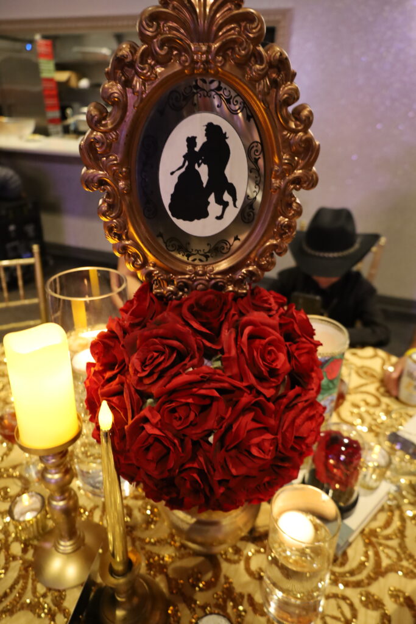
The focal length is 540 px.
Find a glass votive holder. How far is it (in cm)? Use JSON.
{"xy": [84, 324], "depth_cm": 67.6}
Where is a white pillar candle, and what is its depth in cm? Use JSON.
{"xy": [41, 385], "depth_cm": 49.4}
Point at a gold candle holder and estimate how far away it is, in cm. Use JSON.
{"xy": [67, 531], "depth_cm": 55.6}
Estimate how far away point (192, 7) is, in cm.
46.9
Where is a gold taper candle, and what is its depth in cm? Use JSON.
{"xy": [112, 498], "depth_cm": 43.4}
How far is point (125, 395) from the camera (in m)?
0.467
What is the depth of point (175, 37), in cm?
47.0
